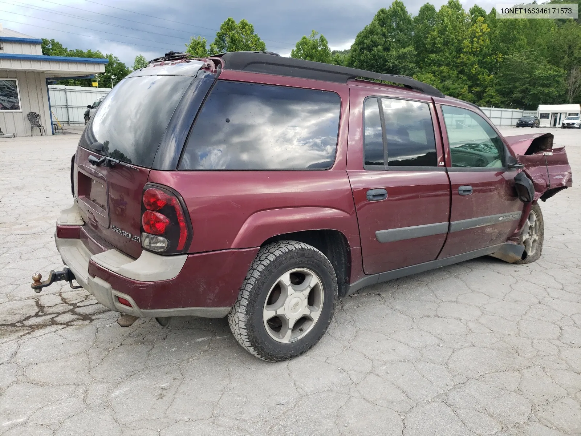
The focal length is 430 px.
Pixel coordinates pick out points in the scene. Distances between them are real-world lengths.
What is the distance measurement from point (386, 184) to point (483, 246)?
1.55 meters

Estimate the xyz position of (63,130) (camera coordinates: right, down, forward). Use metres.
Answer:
(-13.42, -5.18, 25.14)

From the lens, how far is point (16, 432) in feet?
6.60

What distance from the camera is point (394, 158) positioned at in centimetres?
306

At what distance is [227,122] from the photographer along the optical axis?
92.4 inches

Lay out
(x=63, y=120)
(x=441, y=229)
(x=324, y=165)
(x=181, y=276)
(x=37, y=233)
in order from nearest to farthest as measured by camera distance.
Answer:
(x=181, y=276), (x=324, y=165), (x=441, y=229), (x=37, y=233), (x=63, y=120)

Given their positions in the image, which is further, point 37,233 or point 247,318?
point 37,233

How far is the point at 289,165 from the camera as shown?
2.55 meters

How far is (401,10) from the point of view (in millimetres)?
54375

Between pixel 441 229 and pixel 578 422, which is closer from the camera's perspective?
pixel 578 422

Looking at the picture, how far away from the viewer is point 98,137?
2.82 m

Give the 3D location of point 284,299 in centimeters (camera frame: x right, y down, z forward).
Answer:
(-4, 49, 258)

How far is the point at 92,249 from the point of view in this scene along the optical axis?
274cm

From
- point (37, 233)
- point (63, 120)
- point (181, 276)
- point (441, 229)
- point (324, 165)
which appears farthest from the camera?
point (63, 120)

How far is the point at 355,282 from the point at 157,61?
6.76ft

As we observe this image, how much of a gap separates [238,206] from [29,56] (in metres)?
19.9

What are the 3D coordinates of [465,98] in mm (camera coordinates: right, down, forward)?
(22786, -15514, 55344)

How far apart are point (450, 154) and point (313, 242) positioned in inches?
56.3

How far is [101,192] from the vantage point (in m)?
2.61

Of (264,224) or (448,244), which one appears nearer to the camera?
(264,224)

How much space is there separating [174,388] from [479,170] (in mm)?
2910

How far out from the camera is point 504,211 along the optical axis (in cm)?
388

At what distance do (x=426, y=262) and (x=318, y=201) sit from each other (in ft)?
4.41
